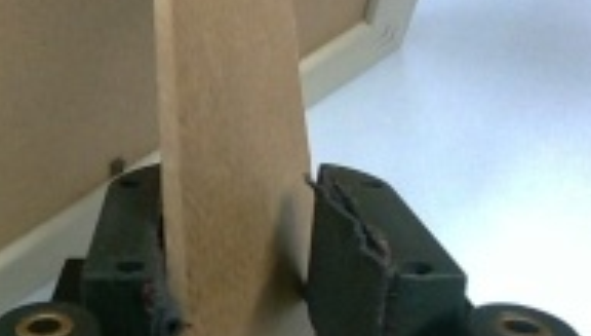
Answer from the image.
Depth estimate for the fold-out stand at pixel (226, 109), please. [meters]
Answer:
Maybe 0.094 meters.
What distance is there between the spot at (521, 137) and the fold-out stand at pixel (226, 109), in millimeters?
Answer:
Estimated: 173 millimeters.
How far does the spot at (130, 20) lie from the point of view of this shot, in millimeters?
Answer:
The depth is 160 millimeters.
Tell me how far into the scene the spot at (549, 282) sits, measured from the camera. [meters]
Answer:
Somewhere near 0.214 meters.
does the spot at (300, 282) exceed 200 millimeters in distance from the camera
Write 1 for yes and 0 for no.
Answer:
0
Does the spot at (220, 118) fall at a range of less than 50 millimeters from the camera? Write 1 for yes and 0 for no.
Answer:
0
